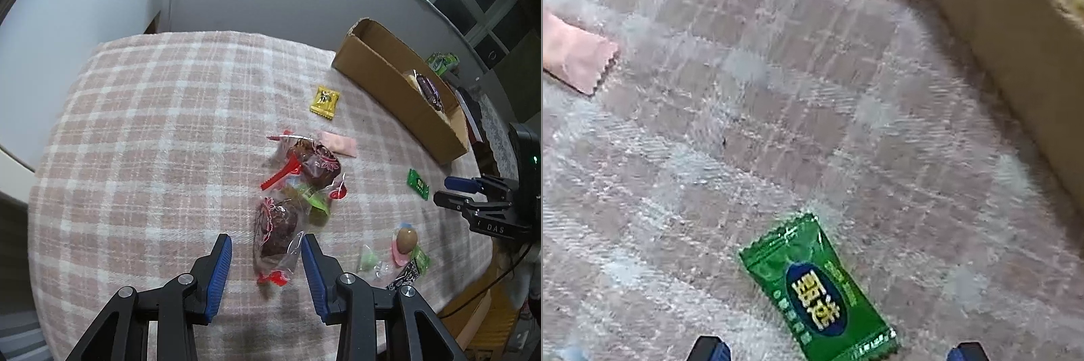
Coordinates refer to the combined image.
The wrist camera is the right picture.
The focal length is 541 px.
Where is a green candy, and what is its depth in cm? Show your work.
Position in the image: (820, 311)
Opposite edges: (785, 321), (851, 278)
Size in the image = √((851 - 785)² + (321 - 278)²) = 79 px
True size ≈ 2.3 cm
Distance = focal length × true size / size in the image = 541 × 2.3 / 79 = 15.8 cm
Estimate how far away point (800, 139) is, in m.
0.168
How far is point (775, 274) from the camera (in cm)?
15.4
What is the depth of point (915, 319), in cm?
15.1
